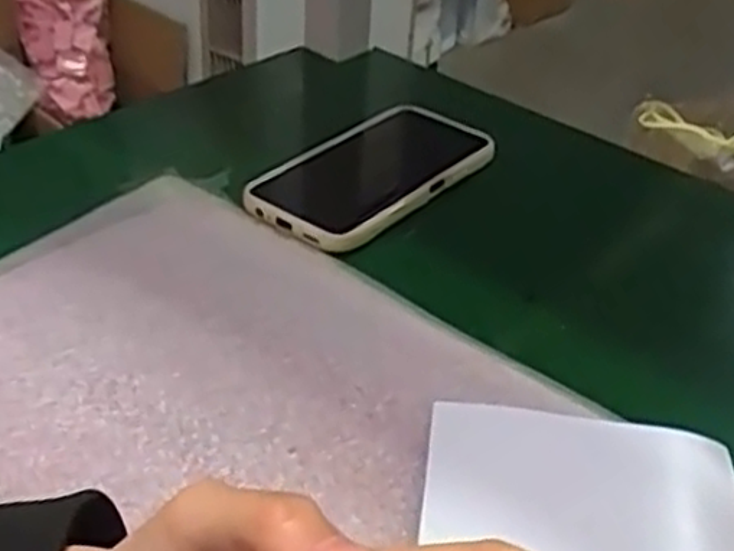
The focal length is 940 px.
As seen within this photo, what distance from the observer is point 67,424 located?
39.9 cm

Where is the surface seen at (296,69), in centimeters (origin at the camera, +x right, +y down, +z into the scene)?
(-5.6, -16.3, 75.0)

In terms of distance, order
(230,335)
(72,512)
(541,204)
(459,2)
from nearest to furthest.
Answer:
(72,512) < (230,335) < (541,204) < (459,2)

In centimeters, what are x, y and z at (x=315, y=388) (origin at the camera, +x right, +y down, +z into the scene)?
(-2.3, 5.0, 41.5)

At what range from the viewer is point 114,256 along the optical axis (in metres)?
0.49

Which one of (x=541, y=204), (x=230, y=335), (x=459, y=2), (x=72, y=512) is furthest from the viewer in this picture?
(x=459, y=2)

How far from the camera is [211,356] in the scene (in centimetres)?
43.2

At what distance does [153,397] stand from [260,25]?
5.252ft

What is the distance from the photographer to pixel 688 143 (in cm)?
177.0

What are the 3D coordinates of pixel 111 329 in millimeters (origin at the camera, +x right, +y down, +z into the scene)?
(-117, 25, 438)

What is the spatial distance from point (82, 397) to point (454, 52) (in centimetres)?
242.0

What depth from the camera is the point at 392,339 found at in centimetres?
44.0

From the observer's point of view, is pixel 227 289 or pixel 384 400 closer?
pixel 384 400

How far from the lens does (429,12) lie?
2545mm

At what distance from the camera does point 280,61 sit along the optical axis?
0.75 m

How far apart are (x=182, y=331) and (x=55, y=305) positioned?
0.06 meters

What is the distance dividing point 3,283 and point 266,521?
317 mm

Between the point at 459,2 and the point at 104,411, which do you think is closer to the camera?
the point at 104,411

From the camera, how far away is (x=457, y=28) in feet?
8.90

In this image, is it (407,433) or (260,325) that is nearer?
(407,433)

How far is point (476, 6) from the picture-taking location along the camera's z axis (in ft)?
8.98

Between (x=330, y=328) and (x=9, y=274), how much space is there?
0.548 feet

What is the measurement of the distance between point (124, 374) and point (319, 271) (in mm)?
126
